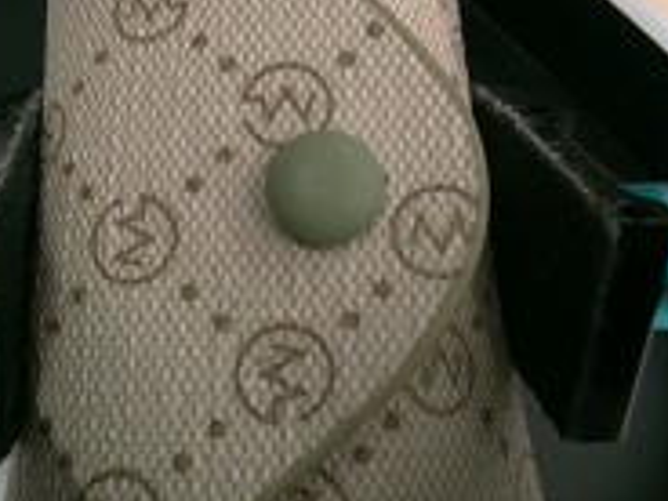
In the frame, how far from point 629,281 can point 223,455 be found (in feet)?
0.137

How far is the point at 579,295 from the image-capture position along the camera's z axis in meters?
0.083

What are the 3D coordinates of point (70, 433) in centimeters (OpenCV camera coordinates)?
(-2.7, 1.9, 7.9)

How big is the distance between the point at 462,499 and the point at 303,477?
1.6 centimetres

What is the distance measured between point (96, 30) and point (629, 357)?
6.7 cm

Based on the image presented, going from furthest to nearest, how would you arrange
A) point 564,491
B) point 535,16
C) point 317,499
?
point 535,16
point 564,491
point 317,499

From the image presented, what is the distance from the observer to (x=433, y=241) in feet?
0.280

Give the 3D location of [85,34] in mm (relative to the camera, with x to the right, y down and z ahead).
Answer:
(-30, -26, 90)

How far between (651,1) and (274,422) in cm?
23.1

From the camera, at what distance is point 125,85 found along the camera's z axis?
8.7 centimetres

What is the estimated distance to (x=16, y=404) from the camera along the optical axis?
82 millimetres

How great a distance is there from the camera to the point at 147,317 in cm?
8.1

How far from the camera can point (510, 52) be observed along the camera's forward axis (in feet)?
0.739

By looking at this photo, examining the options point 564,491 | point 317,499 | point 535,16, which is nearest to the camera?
point 317,499

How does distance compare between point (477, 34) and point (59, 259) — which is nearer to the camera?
point (59, 259)

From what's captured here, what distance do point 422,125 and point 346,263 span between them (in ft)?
0.058

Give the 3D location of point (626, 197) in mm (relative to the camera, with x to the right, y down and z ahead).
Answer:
(28, -5, 82)

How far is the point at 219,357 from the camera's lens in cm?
8.0

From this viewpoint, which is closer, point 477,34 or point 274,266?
point 274,266

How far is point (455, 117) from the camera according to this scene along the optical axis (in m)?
0.090

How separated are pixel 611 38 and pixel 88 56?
0.155 m

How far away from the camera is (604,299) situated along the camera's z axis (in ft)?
0.264

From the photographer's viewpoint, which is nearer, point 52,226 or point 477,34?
point 52,226
